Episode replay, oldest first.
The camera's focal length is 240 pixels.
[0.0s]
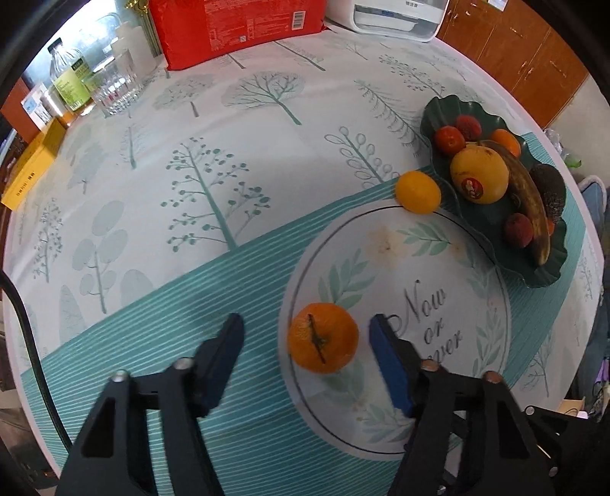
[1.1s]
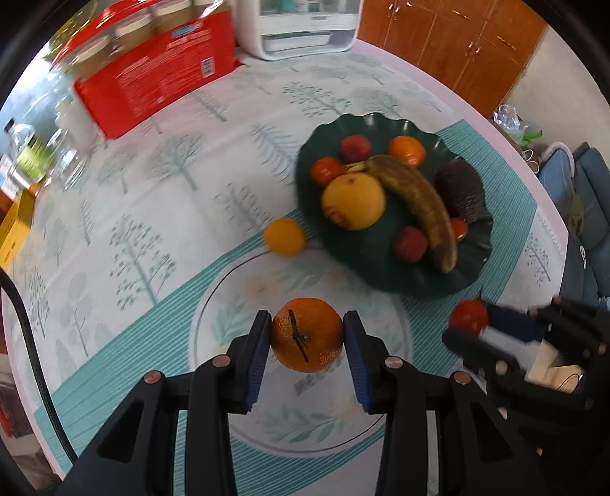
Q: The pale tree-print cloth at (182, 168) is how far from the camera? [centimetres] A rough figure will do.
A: The z-distance from the camera to the pale tree-print cloth at (182, 168) is 25 centimetres.
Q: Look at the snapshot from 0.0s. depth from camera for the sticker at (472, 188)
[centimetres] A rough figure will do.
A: Seen from the camera, the sticker at (472, 188) lies at a depth of 15 centimetres.
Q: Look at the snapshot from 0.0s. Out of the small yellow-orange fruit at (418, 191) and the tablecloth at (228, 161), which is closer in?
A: Between the small yellow-orange fruit at (418, 191) and the tablecloth at (228, 161), the one that comes first in depth is the small yellow-orange fruit.
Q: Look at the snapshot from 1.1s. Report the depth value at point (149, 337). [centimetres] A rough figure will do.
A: The estimated depth of point (149, 337) from the camera is 18 centimetres.
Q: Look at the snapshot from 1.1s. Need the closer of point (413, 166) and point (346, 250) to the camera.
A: Between point (413, 166) and point (346, 250), the one more in the foreground is point (346, 250).
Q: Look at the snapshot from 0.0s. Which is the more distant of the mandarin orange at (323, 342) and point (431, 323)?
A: In terms of distance to the camera, between the mandarin orange at (323, 342) and point (431, 323) the larger belongs to point (431, 323).
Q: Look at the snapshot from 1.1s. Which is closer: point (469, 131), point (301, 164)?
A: For point (469, 131) versus point (301, 164), closer to the camera is point (301, 164).
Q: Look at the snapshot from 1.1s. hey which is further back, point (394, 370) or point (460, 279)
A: Of point (394, 370) and point (460, 279), the more remote from the camera is point (460, 279).
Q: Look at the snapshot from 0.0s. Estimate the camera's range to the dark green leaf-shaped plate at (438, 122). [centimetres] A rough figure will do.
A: Seen from the camera, the dark green leaf-shaped plate at (438, 122) lies at a depth of 18 centimetres.
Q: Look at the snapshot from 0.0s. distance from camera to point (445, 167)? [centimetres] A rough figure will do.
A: Relative to the camera, point (445, 167) sits at a depth of 16 centimetres.
